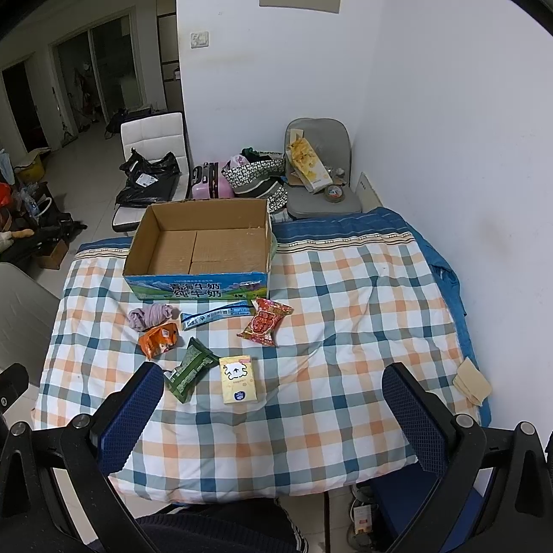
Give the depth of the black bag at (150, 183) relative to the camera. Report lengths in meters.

1.278

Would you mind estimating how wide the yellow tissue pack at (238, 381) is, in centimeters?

6.2

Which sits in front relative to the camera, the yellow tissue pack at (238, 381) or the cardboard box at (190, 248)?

yellow tissue pack

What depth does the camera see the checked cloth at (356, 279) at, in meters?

0.649

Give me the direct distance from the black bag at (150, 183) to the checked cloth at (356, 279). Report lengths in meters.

1.231

